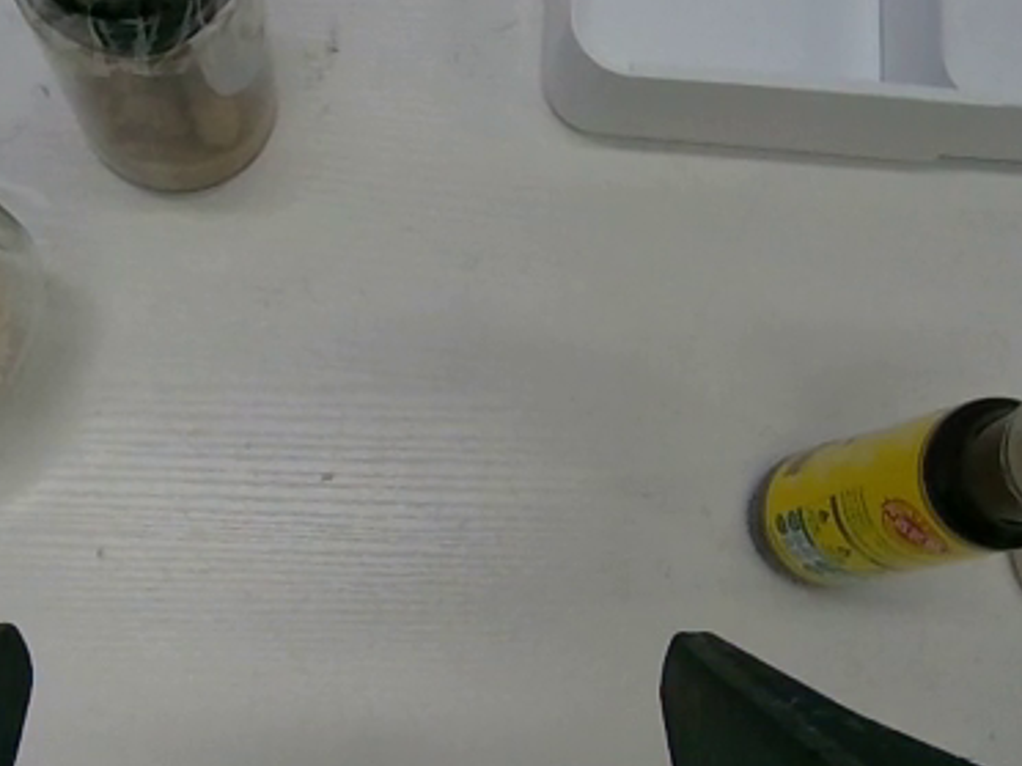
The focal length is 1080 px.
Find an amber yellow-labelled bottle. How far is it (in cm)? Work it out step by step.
Pixel: (984, 476)
Opposite edges: (970, 402), (1002, 549)
Size in pixels = sqrt((1002 - 970)**2 + (549 - 402)**2) = 150 px
Physical size ~ 3.4 cm
Distance from the camera = focal length * physical size / size in pixels = 1080 * 3.4 / 150 = 24.5 cm
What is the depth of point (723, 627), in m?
0.343
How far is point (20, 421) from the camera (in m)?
0.336
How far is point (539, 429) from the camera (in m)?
0.346
